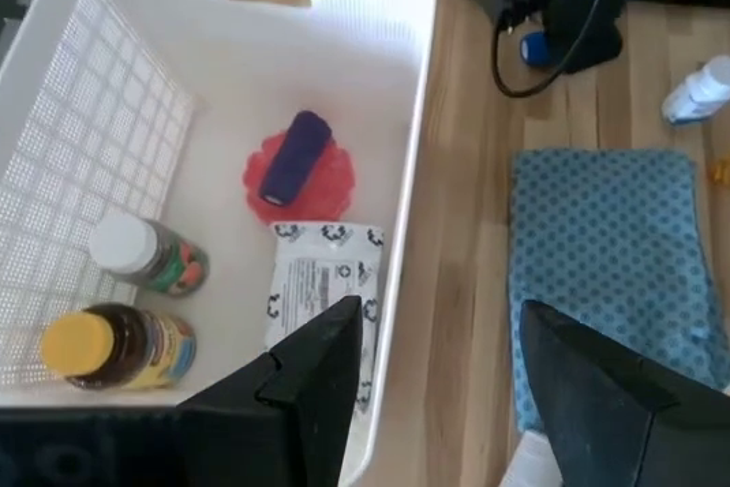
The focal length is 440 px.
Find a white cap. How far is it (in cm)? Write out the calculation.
Location: (124, 235)
Opposite edges: (94, 230), (152, 258)
Size in pixels = √((152 − 94)² + (258 − 230)²) = 64 px
Actual size ≈ 5.3 cm
Distance from the camera = focal length × actual size / size in pixels = 440 × 5.3 / 64 = 36.4 cm
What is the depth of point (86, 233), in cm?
39.0
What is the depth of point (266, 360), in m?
0.072
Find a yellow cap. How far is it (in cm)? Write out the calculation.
Location: (79, 336)
Opposite edges: (77, 313), (77, 374)
Size in pixels = 374 − 313 = 61 px
Actual size ≈ 4.6 cm
Distance from the camera = focal length × actual size / size in pixels = 440 × 4.6 / 61 = 33.2 cm
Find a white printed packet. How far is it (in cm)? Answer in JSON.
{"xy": [328, 254], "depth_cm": 44.3}
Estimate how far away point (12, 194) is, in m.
0.321
